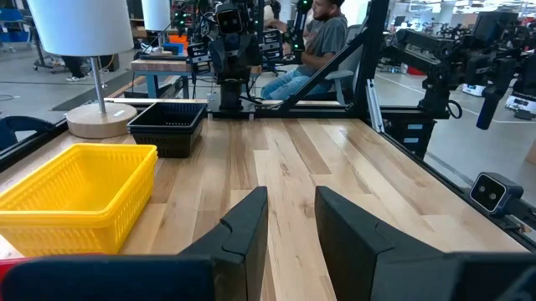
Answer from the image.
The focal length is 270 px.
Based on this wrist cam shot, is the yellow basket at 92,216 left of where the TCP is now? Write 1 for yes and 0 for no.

1

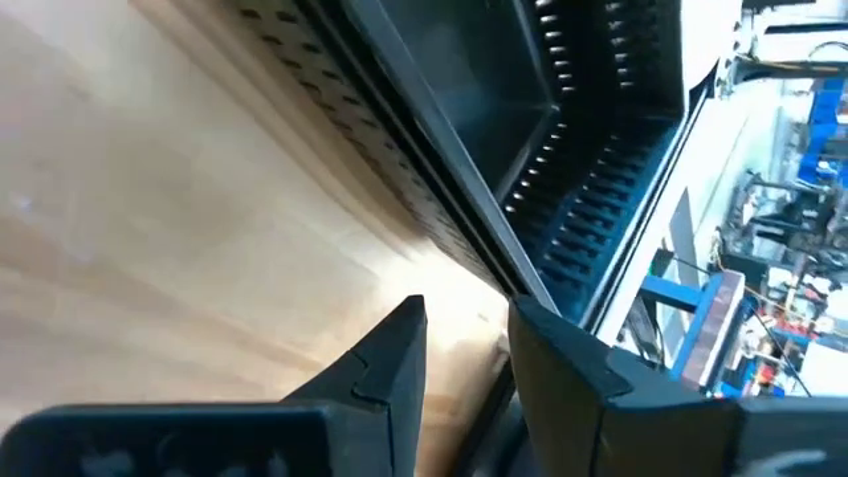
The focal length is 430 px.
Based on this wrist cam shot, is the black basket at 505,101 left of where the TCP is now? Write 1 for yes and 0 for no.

0

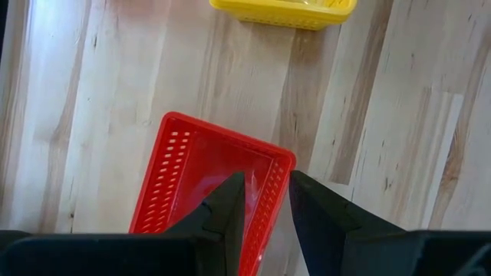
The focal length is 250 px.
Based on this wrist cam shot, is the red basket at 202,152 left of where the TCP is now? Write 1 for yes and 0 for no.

1

